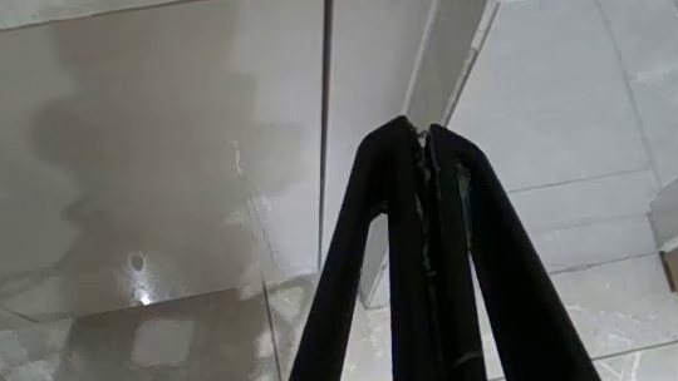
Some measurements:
Depth estimate for the spot at (615, 46), please. Round it.
Answer: 40 cm.
Please estimate how far the spot at (64, 256) lies from the spot at (109, 115). Round it.
Answer: 30 cm.
What is the range offset of the spot at (64, 256) behind the spot at (618, 110)? Round it.
Answer: 22 cm.
Tell me the distance between the camera and the spot at (330, 156). Round it.
Answer: 57 cm.
Given the spot at (673, 255) and the spot at (109, 115), return the one closer to the camera.
Answer: The spot at (109, 115).
Work out how far the spot at (615, 46) is from the spot at (673, 255). Round it.
Answer: 65 cm.
What depth would a depth sensor at the camera report for the spot at (539, 55)? Round it.
Answer: 39 cm.
